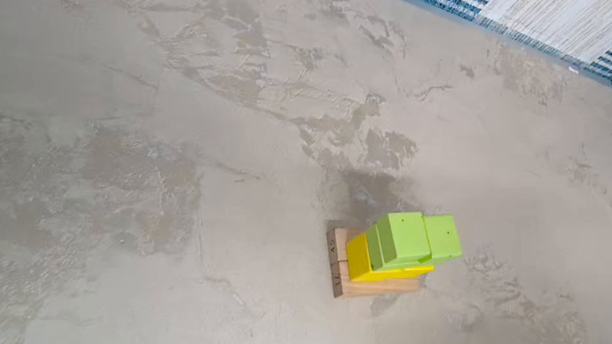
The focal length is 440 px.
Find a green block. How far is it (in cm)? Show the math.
Location: (401, 228)
Edges: (393, 214), (402, 266)
Span in the image = √((402 − 393)² + (266 − 214)²) = 53 px
Real span ≈ 3.4 cm
Depth = focal length × real span / span in the image = 440 × 3.4 / 53 = 28.2 cm
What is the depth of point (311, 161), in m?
0.372
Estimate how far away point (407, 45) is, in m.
0.489
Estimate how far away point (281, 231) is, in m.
0.337
